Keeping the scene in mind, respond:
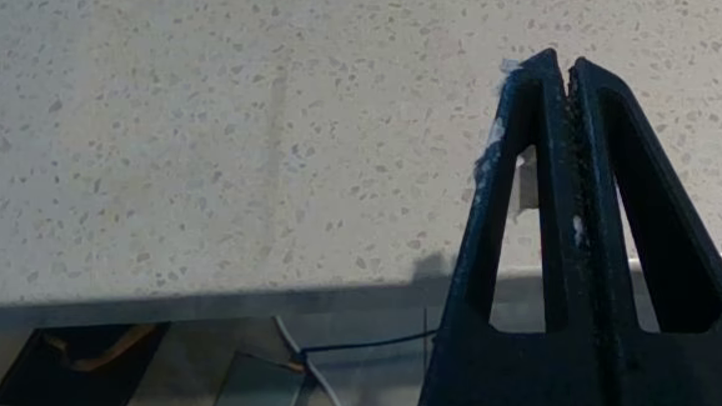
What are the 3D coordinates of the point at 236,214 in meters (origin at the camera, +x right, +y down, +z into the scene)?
(-0.043, 0.003, 0.298)

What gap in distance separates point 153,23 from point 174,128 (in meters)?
0.049

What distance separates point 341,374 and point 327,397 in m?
0.037

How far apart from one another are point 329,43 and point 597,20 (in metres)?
0.104

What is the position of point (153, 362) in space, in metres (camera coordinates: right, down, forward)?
(-0.306, 0.236, 1.301)

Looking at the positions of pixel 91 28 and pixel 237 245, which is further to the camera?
pixel 91 28

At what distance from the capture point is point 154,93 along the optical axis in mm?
321

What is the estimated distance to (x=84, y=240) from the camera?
0.307 meters

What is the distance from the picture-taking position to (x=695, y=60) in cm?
27.9

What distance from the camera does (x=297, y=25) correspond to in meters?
0.318

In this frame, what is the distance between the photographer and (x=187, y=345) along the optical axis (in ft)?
4.230

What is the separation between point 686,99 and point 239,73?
0.169m

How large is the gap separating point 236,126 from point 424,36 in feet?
0.256

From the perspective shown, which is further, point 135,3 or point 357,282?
point 135,3

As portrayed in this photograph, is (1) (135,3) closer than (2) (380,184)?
No

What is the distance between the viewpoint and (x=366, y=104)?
30.1 centimetres

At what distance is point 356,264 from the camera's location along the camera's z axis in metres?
0.284

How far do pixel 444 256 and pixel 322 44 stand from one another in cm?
9.7

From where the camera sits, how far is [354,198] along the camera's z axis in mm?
291

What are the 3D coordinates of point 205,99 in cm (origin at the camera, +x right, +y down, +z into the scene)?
(-5.8, -4.0, 31.5)

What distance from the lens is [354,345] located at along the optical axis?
3.879 ft
